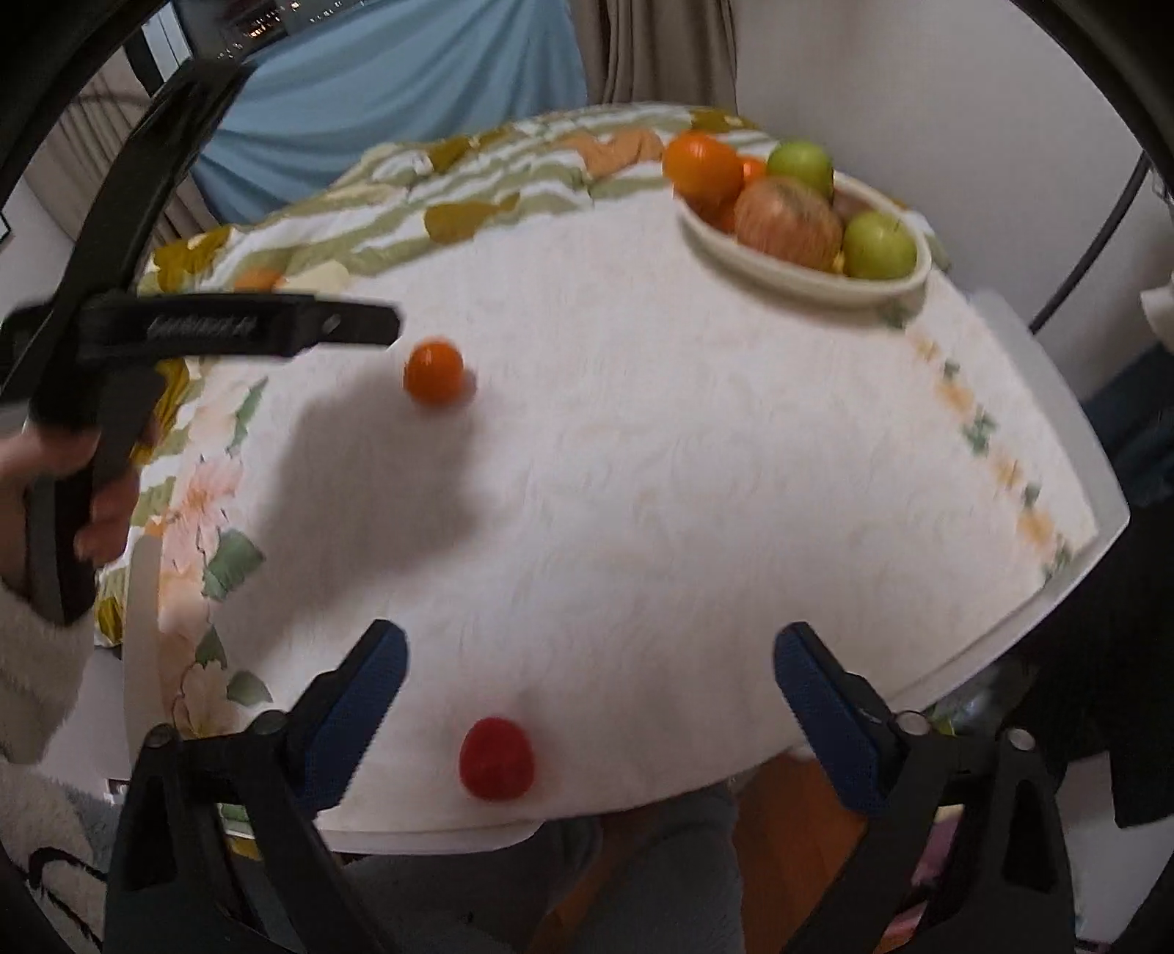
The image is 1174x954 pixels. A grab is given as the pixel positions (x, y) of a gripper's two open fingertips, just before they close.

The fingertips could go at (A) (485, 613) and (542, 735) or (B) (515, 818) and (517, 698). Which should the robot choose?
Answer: B

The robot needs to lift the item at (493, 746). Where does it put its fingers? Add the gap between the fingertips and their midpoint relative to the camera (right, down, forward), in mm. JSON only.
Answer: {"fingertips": [[476, 694], [532, 817]], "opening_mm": 58, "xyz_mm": [-35, 104, 160]}

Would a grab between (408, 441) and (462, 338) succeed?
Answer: Yes

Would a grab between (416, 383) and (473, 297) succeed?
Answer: No

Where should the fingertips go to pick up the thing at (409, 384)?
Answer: [[398, 414], [484, 359]]

